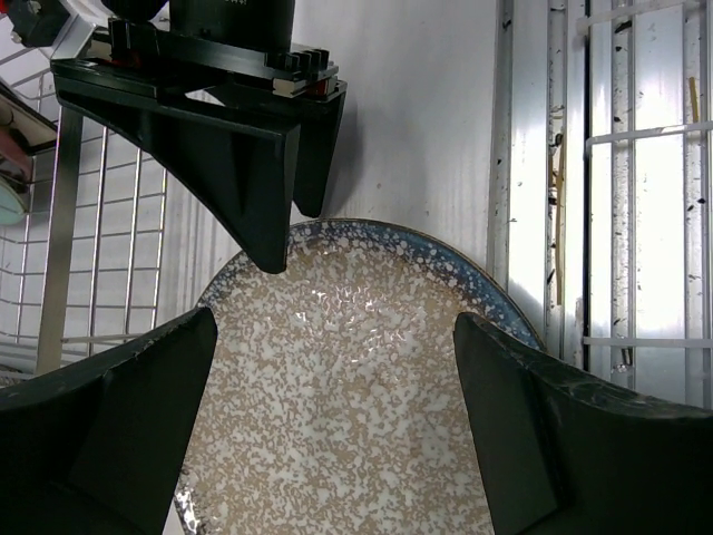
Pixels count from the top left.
**Question:** What's the range from the camera to the plate at 344,412?
[A] 55.3 cm
[B] 13.1 cm
[C] 113.6 cm
[D] 26.9 cm
**Answer:** [D]

**Question:** How far would I have to move to get from the plate at 344,412 to point 45,33 in a straight line?
[A] 6.8 cm
[B] 13.2 cm
[C] 25.9 cm
**Answer:** [C]

**Question:** I'm trying to figure out if point 45,33 or point 46,431 is closer to the camera. Which?
[A] point 46,431
[B] point 45,33
**Answer:** [A]

**Question:** I need the depth offset of point 498,181 relative to point 630,512, please.
[A] 18.7 cm
[B] 33.5 cm
**Answer:** [A]

**Question:** What's the distance between point 592,338 and point 554,268?
[A] 2.2 cm
[B] 4.0 cm
**Answer:** [B]

**Question:** What's farther from the viewpoint: point 554,268 or point 207,324?
[A] point 207,324
[B] point 554,268
**Answer:** [B]

**Question:** What depth would a depth sensor at the camera report for point 592,338?
[A] 35.7 cm
[B] 21.9 cm
**Answer:** [B]

